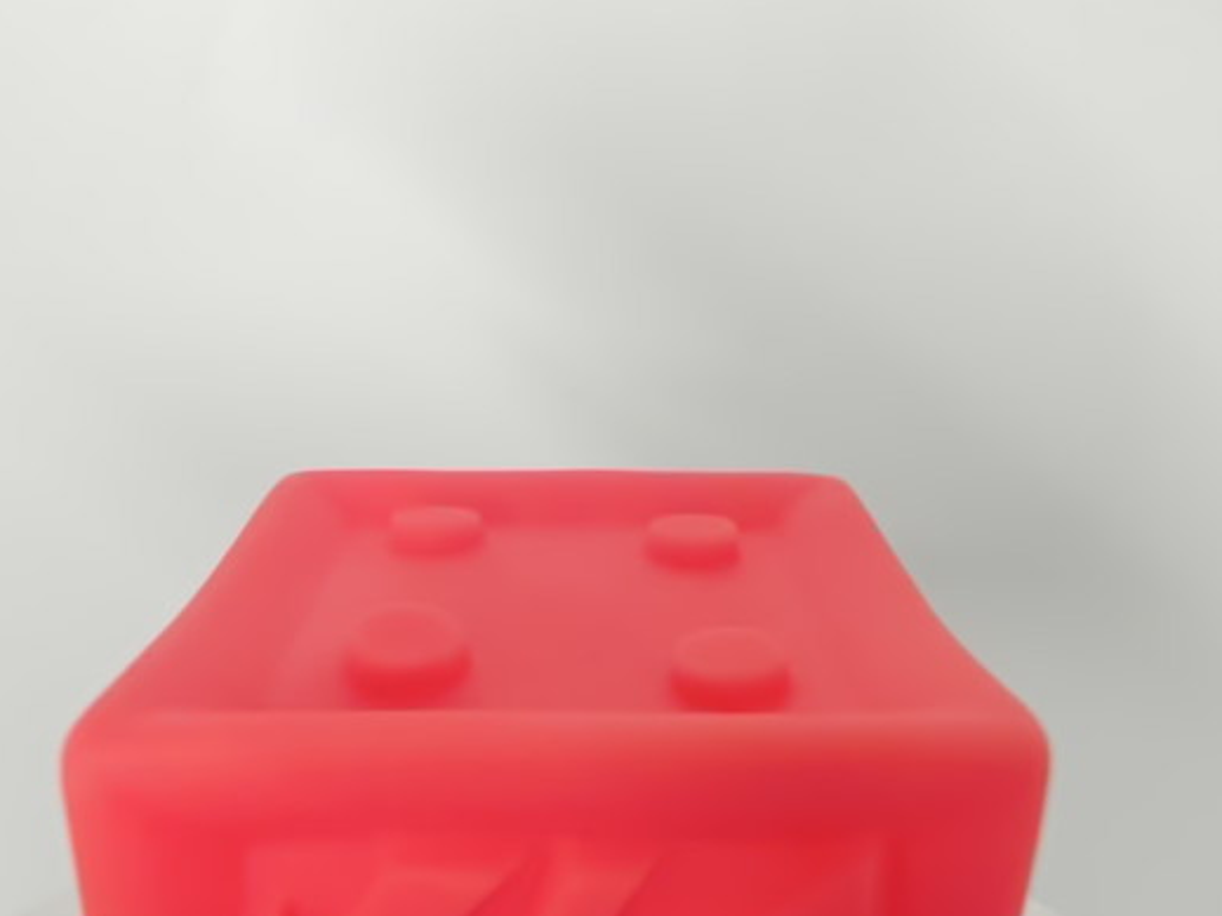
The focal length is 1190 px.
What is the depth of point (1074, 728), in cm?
27.2
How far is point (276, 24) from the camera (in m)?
0.231
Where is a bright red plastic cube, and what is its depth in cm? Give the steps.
Pixel: (502, 768)
Edges: (67, 768), (1044, 768)
Span in pixels = 1044 - 67 = 977 px
Physical span ≈ 5.6 cm
Distance from the camera = focal length · physical span / span in pixels = 1190 · 5.6 / 977 = 6.8 cm
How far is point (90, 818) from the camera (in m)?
0.069
